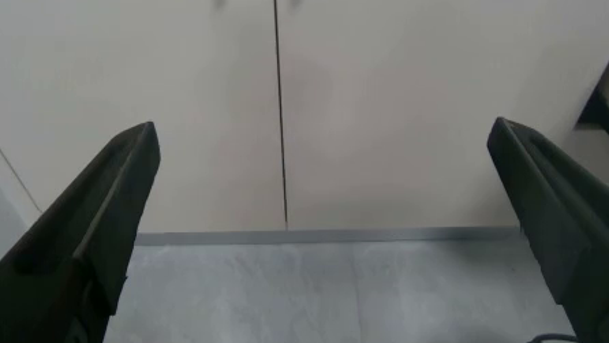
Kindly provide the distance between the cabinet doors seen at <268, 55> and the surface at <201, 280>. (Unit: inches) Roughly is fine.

Around 19 in.

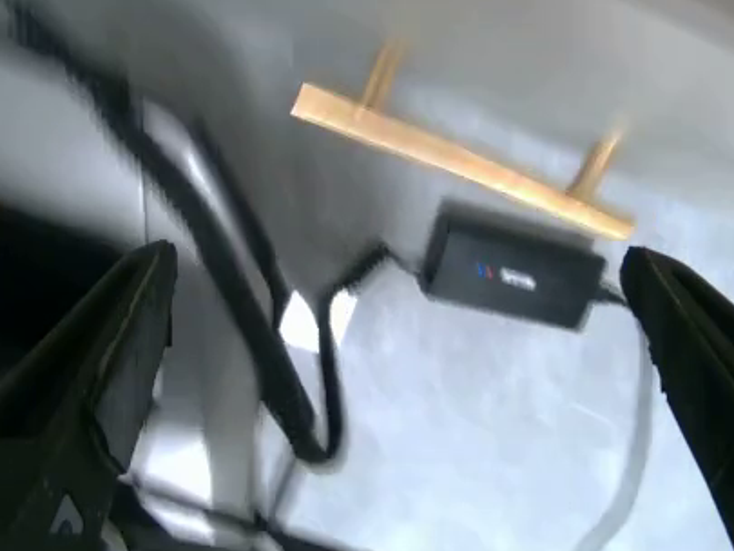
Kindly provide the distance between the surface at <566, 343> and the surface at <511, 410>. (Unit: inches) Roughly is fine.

Around 5 in.

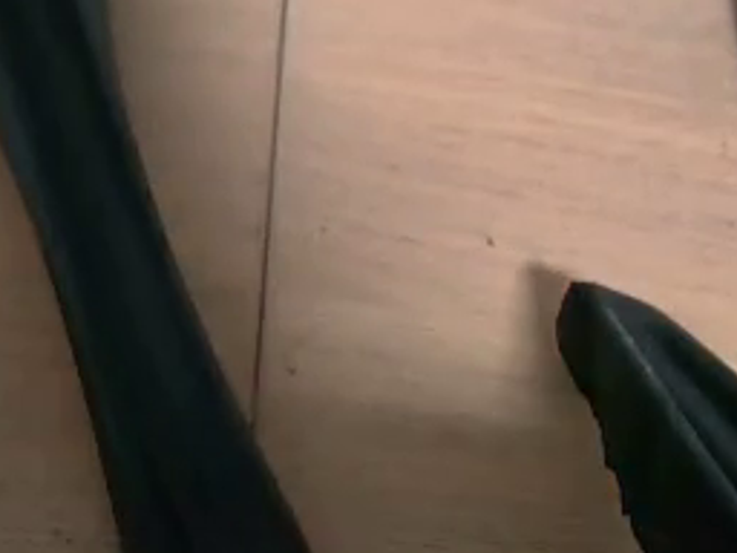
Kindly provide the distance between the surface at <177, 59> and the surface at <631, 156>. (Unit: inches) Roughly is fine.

Around 3 in.

